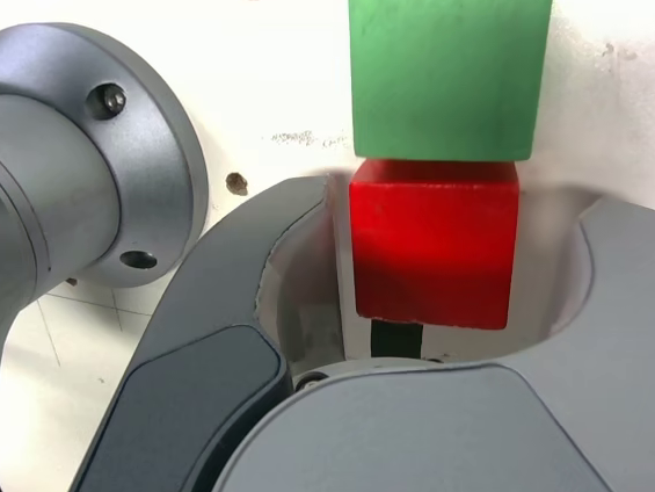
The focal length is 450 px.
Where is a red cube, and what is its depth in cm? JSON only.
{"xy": [432, 240], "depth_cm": 10.9}
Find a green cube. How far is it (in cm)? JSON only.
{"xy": [449, 52], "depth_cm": 9.2}
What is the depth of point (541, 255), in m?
0.147
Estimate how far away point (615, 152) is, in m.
0.128
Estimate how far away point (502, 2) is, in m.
0.086
